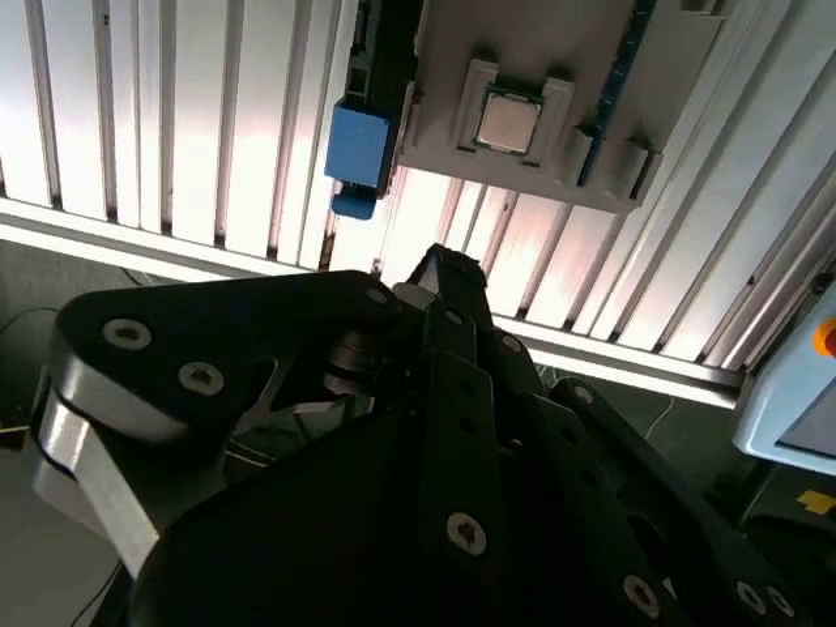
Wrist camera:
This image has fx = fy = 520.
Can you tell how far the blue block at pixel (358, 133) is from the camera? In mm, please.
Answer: About 190 mm.
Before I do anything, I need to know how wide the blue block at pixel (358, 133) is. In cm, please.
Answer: Best guess: 2.0 cm.
